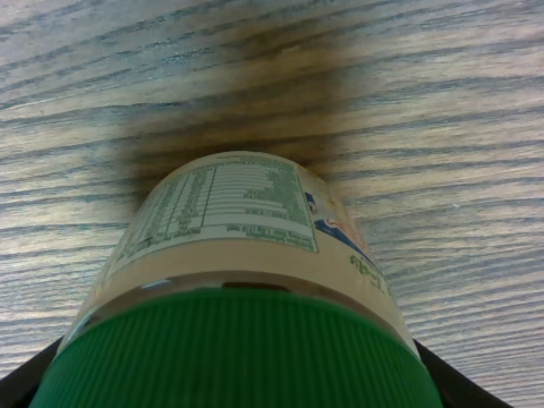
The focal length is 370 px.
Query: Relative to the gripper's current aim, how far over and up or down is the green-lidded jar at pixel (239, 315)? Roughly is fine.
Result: Left by 0 millimeters; up by 32 millimeters.
